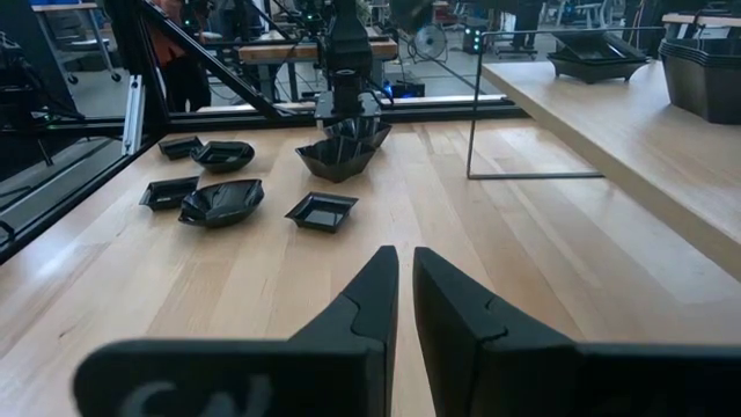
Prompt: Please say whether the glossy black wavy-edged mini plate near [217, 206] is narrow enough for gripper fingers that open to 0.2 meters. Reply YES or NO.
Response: YES

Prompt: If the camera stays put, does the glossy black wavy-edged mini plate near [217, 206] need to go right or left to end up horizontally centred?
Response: Right

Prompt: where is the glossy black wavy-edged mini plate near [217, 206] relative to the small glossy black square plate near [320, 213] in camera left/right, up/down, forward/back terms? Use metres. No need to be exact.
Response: Left by 0.12 meters; up by 0.01 meters; back by 0.00 meters

